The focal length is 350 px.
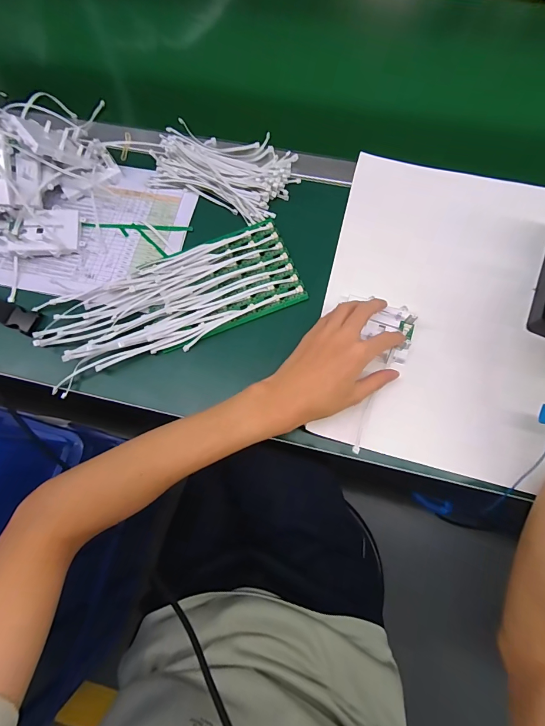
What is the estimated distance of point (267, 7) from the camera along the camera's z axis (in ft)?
2.358

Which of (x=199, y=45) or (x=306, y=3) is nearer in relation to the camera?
(x=306, y=3)

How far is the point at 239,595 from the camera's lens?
1.434ft

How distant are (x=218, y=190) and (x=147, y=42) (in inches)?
27.87

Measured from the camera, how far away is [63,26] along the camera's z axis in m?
0.994

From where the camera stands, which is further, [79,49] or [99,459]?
[79,49]

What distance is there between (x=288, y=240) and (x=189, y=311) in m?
0.159

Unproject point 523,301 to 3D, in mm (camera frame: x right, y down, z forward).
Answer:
(303, -76, 424)

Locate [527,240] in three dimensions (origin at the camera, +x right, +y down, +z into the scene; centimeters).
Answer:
(32.6, -15.9, 44.6)

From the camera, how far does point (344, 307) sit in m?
0.365

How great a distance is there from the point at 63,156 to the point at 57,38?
1.026 m

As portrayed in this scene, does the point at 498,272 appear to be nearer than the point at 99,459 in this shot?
No

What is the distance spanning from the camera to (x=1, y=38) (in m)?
0.928

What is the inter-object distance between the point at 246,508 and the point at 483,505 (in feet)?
1.381

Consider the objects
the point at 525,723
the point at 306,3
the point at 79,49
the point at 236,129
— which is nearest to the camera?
the point at 525,723

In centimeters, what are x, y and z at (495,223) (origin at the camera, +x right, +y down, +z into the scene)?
(29.6, -18.8, 46.1)

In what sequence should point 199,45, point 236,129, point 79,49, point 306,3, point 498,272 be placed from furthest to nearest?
point 79,49, point 236,129, point 199,45, point 306,3, point 498,272

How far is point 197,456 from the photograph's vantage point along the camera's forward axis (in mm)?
310

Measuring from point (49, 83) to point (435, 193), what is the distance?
4.356 feet

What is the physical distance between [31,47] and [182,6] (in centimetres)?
59.4

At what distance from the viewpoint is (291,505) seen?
0.439m

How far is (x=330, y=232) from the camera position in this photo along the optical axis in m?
0.446

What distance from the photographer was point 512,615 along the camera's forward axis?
0.321 m
